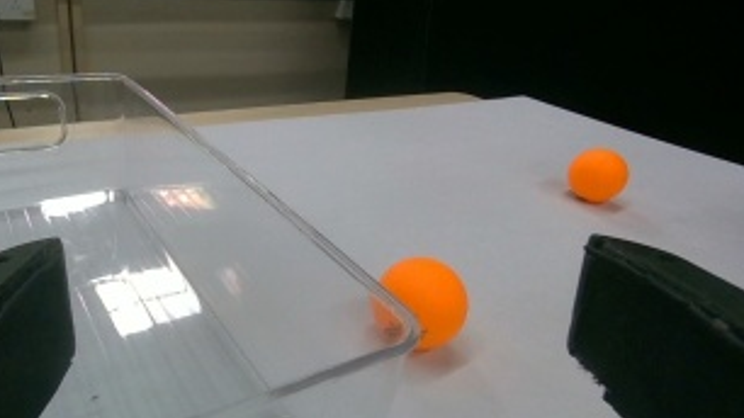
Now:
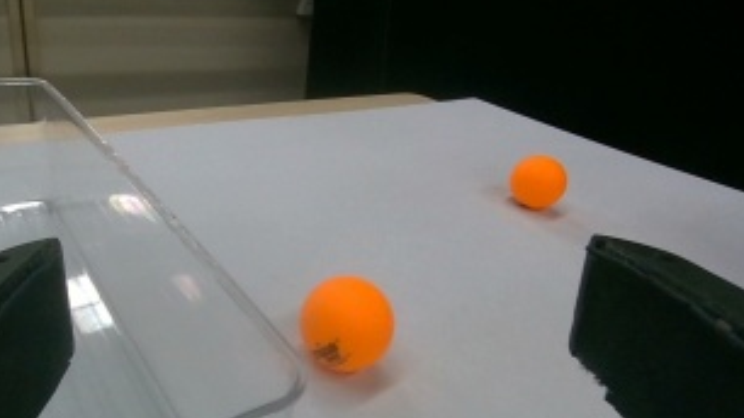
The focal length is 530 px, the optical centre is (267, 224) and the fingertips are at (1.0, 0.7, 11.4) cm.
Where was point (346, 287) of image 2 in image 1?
[421, 268]
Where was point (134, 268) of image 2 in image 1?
[221, 248]
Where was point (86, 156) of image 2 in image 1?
[164, 147]
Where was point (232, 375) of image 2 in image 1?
[330, 336]
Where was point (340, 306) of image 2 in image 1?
[416, 285]
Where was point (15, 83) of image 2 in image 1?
[96, 78]
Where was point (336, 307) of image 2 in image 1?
[412, 286]
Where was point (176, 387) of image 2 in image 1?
[263, 356]
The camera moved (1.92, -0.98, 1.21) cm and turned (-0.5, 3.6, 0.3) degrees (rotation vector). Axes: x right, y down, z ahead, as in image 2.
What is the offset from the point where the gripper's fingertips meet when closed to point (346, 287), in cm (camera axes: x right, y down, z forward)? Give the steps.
Match in image 1: (421, 268)
Lens distortion: small
Corrected for the turn = (421, 268) rotated by (0.5, -3.6, -0.3) degrees = (386, 262)
Shift in x = 386 - 346 = 40 px
Pixels from centre = 386 - 267 = 119 px
Depth = (focal length × move right - pixels from centre × move ahead) / shift = (530 × 1.92 - 119 × 1.21) / 40 = (1017.6 - 143.99) / 40 = 873.61 / 40 = 21.8 cm
Right of the camera = (x - centre x) × depth / focal length = (346 - 267) × 21.8 / 530 = 3.2 cm
Down from the camera = (y - centre y) × depth / focal length = (287 - 224) × 21.8 / 530 = 2.6 cm
From the fingertips = (right, down, depth) - fingertips = (3.2, 2.6, 21.8) - (1.0, 0.7, 11.4) = (2.2, 1.9, 10.4) cm
If I closed now, would that point be between the fingertips? no
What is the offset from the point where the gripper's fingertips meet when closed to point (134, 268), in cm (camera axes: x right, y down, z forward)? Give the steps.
Match in image 1: (221, 248)
Lens distortion: small
Corrected for the turn = (221, 248) rotated by (0.5, -3.6, -0.3) degrees = (187, 244)
Shift in x = 187 - 134 = 53 px
Pixels from centre = 187 - 267 = -80 px
Depth = (focal length × move right - pixels from centre × move ahead) / shift = (530 × 1.92 - (-80) × 1.21) / 53 = (1017.6 - (-96.8)) / 53 = 1114.4 / 53 = 21.0 cm
Right of the camera = (x - centre x) × depth / focal length = (134 - 267) × 21.0 / 530 = -5.3 cm
Down from the camera = (y - centre y) × depth / focal length = (268 - 224) × 21.0 / 530 = 1.7 cm
From the fingertips = (right, down, depth) - fingertips = (-5.3, 1.7, 21.0) - (1.0, 0.7, 11.4) = (-6.3, 1.0, 9.6) cm
If I closed now, would that point be between the fingertips? no
